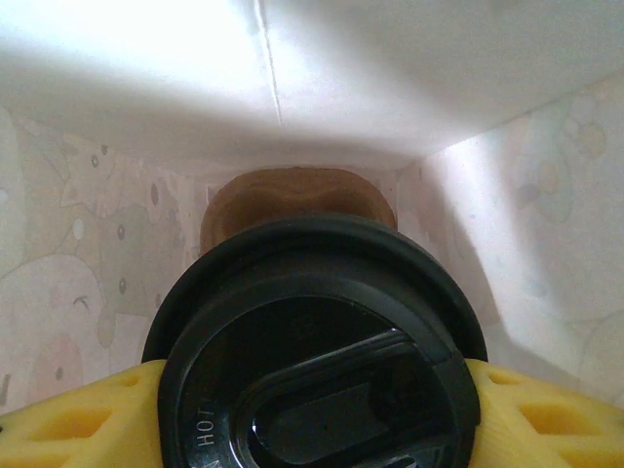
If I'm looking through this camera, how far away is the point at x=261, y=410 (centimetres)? 7.8 centimetres
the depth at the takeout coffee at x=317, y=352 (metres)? 0.077 metres
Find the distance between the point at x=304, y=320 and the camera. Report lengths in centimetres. 7.7 centimetres
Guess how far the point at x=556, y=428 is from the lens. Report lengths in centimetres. 7.0 centimetres
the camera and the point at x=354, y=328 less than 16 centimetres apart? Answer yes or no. Yes
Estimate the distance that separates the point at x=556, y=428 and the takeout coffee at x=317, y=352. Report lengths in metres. 0.046 metres
